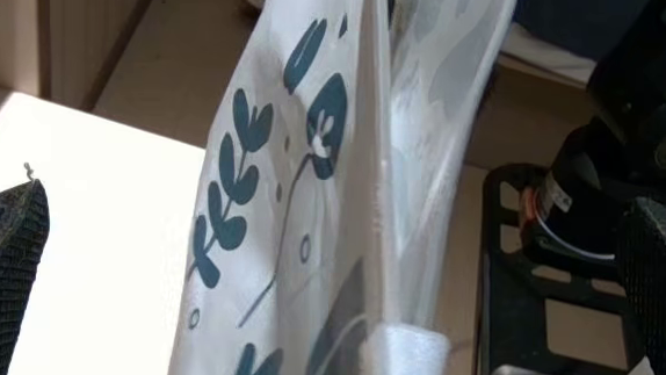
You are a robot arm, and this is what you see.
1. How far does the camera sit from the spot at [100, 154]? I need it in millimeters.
It's 431 mm away.
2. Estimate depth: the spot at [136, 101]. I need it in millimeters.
About 1627 mm from the camera.
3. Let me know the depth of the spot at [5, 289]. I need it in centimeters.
Around 10.0 cm.
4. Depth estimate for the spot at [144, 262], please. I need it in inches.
15.2 in.
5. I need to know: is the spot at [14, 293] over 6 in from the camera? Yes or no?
No
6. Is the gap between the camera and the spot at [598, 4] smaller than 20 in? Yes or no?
No
